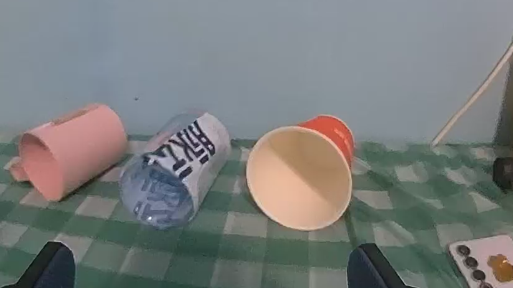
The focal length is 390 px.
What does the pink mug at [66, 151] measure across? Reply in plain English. Around 68 mm, I'd say.
